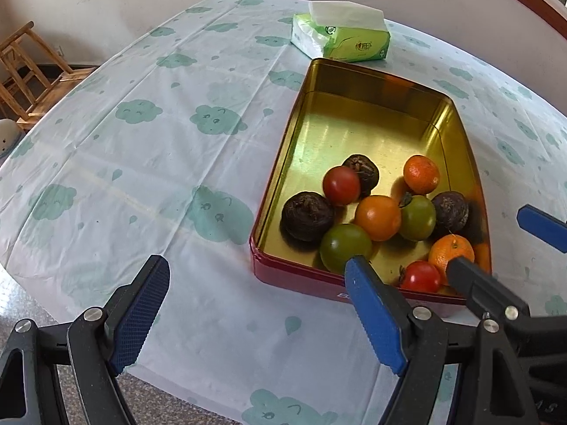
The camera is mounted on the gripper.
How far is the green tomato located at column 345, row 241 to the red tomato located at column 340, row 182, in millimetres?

47 millimetres.

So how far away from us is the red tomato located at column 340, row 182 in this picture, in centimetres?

19.5 centimetres.

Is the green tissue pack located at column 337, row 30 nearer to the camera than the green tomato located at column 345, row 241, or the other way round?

The green tomato.

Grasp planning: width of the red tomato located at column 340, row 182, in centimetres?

2.9 centimetres.

